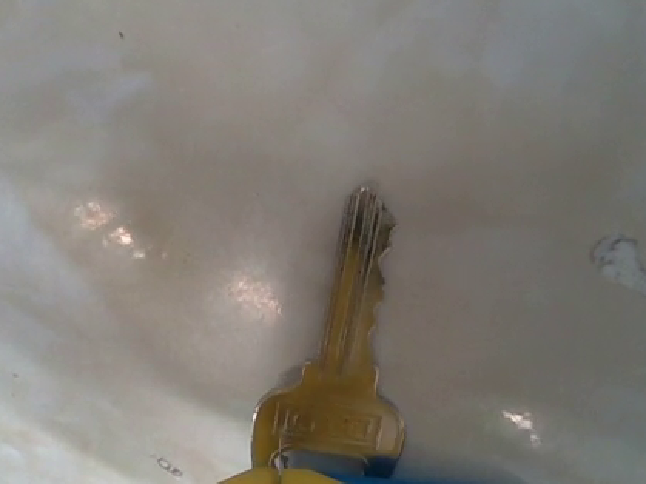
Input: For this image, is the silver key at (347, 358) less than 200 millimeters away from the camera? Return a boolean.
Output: True
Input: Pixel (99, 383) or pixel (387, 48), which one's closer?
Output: pixel (387, 48)
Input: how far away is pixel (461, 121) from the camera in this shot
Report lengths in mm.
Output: 85
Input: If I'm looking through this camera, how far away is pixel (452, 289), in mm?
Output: 91
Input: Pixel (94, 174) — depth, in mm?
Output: 98
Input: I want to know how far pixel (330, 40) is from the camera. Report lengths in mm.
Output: 86
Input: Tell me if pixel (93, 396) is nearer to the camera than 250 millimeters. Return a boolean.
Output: True
